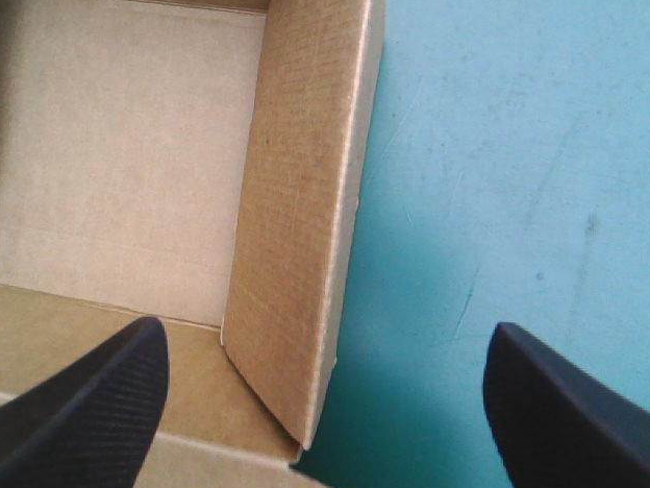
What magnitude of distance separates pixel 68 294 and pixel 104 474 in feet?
0.794

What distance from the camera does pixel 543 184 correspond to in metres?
0.273

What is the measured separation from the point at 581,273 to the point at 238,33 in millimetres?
229

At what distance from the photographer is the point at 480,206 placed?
0.278m

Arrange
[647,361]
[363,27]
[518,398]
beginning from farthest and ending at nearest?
[647,361], [363,27], [518,398]

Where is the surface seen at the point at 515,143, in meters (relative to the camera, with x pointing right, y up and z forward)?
(0.101, 0.054, 0.275)

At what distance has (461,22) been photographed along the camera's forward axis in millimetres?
275

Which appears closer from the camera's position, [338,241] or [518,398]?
[518,398]

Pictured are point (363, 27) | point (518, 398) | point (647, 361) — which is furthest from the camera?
point (647, 361)

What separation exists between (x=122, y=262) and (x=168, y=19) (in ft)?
0.472

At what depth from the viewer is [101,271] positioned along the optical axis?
30.4cm

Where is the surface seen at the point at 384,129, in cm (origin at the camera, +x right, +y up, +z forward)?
(3.3, 6.3, 28.3)

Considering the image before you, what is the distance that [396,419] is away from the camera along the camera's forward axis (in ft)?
0.947

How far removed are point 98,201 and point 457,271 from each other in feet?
0.690

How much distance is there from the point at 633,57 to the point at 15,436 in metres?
0.305

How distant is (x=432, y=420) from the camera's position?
28.6 centimetres

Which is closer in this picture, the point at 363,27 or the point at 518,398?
the point at 518,398

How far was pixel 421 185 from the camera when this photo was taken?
0.282 metres

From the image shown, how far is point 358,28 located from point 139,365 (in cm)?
13.0

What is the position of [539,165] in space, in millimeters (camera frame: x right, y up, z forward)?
(113, 42, 273)

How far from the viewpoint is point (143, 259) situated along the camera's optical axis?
301mm

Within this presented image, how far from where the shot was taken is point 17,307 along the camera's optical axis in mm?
285

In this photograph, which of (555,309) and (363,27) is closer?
(363,27)
